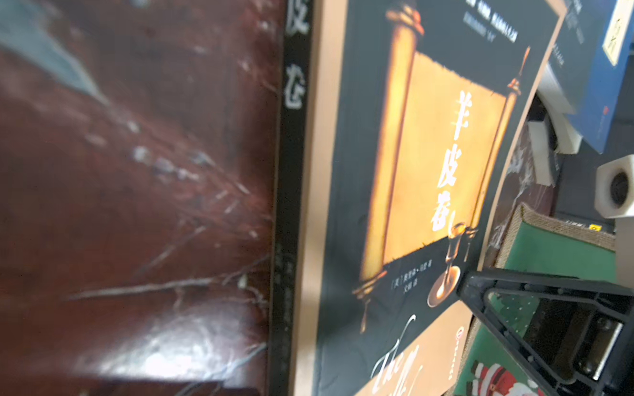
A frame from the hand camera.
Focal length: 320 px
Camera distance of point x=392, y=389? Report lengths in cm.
13.5 cm
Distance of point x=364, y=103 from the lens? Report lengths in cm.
8.0 cm
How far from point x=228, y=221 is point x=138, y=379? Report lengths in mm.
34 mm
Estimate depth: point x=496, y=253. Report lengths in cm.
29.1 cm
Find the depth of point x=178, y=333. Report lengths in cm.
7.0 cm
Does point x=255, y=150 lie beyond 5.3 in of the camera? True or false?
false
